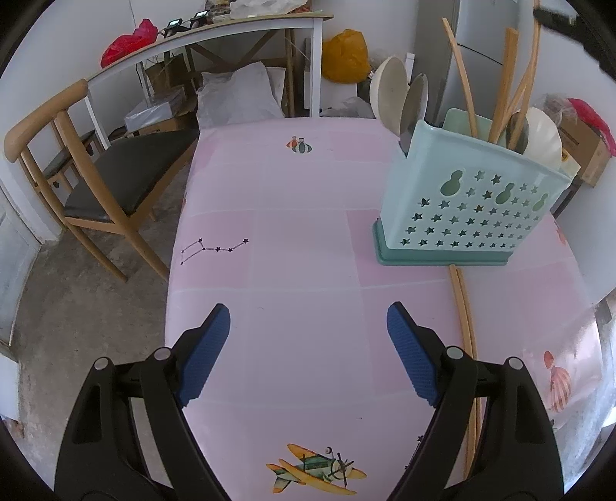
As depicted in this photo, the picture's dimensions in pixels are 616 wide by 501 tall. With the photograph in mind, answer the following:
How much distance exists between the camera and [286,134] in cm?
37.6

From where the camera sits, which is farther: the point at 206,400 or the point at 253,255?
the point at 253,255

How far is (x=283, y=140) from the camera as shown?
363 mm

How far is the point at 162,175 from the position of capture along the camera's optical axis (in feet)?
1.490

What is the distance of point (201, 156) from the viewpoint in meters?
0.348

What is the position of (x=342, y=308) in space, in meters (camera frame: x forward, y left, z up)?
(0.196, -0.028, -0.054)

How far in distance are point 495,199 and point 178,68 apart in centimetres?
199.0

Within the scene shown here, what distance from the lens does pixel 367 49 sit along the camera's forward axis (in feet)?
4.223

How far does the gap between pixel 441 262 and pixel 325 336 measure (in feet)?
0.459

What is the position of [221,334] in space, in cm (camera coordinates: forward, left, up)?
(9.8, 4.0, -4.1)

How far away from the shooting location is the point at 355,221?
255 millimetres

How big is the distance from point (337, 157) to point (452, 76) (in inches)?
63.27

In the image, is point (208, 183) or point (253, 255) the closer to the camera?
point (253, 255)

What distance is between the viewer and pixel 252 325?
0.185 m

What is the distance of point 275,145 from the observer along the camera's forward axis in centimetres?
35.3

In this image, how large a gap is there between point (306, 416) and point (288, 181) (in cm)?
25.9

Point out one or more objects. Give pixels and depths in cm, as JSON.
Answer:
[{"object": "table", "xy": [300, 239], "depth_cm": 24.0}]

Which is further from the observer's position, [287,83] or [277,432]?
[287,83]
